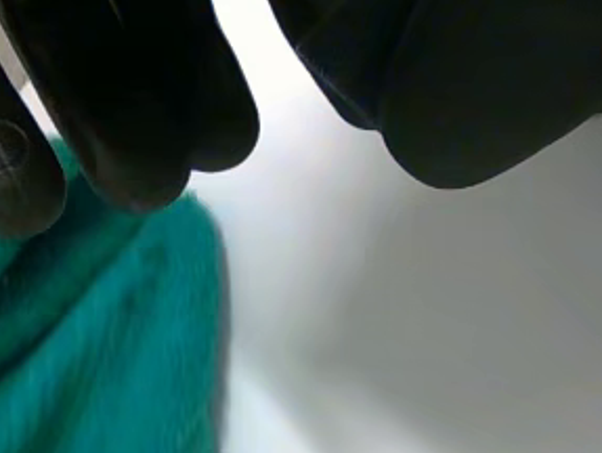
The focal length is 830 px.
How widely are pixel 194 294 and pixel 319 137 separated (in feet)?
0.201

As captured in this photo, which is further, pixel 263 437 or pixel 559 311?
pixel 263 437

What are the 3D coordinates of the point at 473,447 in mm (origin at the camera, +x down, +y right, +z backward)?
(43, 33, -163)

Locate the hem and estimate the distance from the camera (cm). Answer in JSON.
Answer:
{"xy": [43, 424], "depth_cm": 21.8}

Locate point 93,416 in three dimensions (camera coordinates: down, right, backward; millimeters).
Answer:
(52, -57, -222)

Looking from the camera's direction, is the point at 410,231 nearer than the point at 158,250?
Yes

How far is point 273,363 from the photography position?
0.716 feet

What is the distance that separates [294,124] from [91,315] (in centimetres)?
8.8

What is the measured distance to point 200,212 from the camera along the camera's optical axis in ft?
0.882

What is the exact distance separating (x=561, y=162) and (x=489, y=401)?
54 millimetres

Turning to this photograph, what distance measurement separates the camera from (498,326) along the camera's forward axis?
0.565 feet

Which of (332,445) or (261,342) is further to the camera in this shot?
(261,342)

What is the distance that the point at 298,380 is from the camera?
0.681 ft

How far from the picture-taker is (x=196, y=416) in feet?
0.718

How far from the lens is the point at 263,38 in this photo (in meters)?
0.312

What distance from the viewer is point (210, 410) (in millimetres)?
227

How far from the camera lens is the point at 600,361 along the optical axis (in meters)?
0.152

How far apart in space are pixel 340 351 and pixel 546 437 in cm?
6.0
